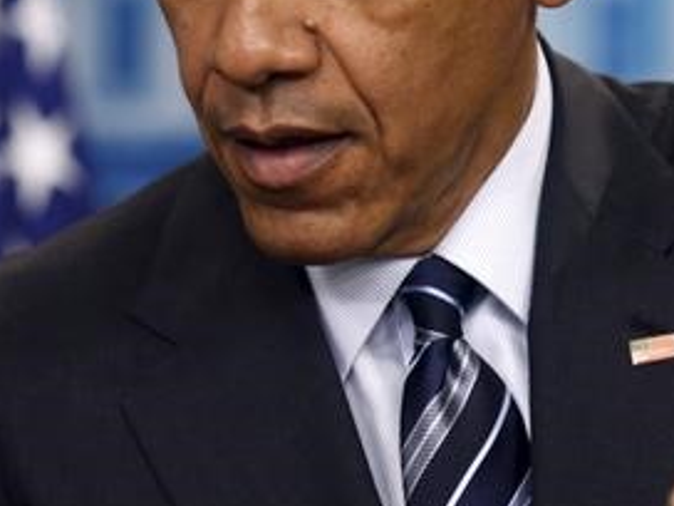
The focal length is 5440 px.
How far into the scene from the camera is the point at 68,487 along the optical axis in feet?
14.2

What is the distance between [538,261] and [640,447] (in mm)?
267

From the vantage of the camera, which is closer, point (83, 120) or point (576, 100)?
point (576, 100)

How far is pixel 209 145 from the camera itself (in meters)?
4.20

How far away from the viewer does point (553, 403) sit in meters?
4.25

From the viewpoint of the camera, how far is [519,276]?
4468mm

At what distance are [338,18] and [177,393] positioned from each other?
1.49 feet

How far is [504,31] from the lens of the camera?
439 cm

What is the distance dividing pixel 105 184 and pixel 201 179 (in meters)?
3.65

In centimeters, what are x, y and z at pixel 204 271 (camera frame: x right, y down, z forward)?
(-11, 2, 457)

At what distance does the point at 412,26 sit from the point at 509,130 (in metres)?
0.42

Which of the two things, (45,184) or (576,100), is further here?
(45,184)

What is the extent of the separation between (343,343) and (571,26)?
3794 millimetres

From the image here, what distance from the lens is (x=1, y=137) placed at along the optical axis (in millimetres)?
7794

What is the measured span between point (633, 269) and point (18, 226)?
3.43 m

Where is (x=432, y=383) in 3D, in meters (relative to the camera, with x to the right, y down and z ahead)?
(0.08, 0.10, 4.37)

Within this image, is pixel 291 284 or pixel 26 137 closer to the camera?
pixel 291 284

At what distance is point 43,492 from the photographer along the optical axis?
4.32m

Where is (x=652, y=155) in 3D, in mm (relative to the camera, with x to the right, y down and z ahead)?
(270, -84, 4651)

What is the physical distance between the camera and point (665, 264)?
175 inches

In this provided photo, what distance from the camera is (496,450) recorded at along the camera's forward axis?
4.28 m
